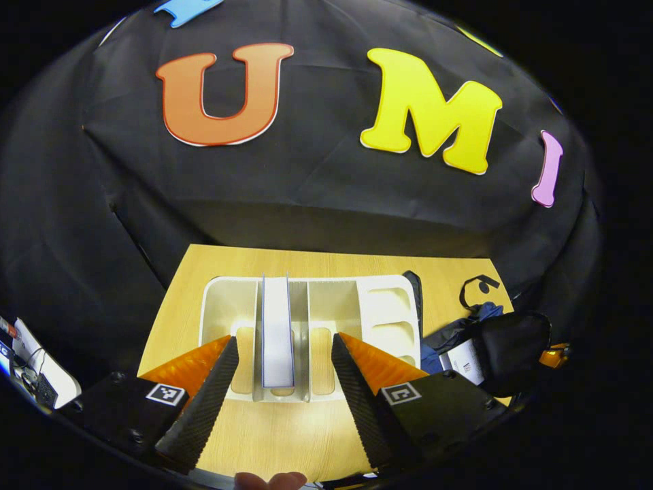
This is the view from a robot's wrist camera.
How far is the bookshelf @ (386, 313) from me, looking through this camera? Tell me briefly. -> It's roughly 327 millimeters from the lens.
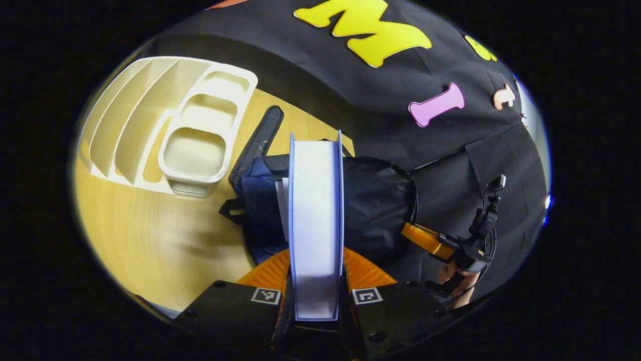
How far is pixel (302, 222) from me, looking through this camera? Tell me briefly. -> It's roughly 105 millimeters from the lens.
